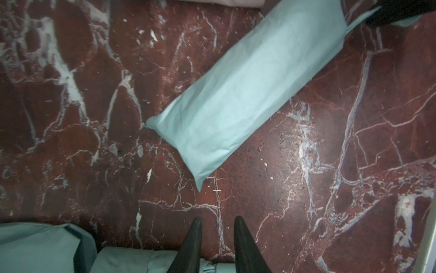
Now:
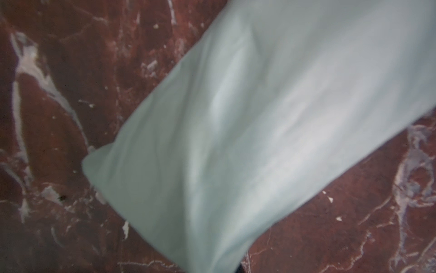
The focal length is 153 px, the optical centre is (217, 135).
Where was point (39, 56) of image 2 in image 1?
[131, 79]
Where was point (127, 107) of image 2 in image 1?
[164, 104]
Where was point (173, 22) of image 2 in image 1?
[191, 71]
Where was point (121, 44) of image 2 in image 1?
[168, 77]
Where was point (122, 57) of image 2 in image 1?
[167, 83]
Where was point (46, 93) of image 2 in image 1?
[129, 95]
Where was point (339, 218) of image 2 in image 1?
[272, 177]
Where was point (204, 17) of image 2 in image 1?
[204, 70]
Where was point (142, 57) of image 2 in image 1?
[176, 83]
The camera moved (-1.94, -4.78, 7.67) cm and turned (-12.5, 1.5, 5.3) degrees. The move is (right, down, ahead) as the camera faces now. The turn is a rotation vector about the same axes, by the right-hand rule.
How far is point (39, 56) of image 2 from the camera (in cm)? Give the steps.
In image 1: (131, 79)
Lens distortion: small, but non-square pixels can throw off triangulation
Estimated depth ≈ 7.5 cm
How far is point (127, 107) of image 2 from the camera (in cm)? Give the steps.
In image 1: (164, 104)
Lens distortion: small
Without the rotation = (164, 104) rotated by (12.5, -1.5, -5.3) degrees = (151, 72)
Parallax in y = 72 - 107 = -35 px
Pixels from centre = 72 - 135 = -63 px
Depth = (focal length * move down - pixels from centre * move ahead) / parallax = (153 * (-4.78) - (-63) * 7.67) / (-35) = (-731.34 - (-483.21)) / (-35) = -248.13 / (-35) = 7.1 cm
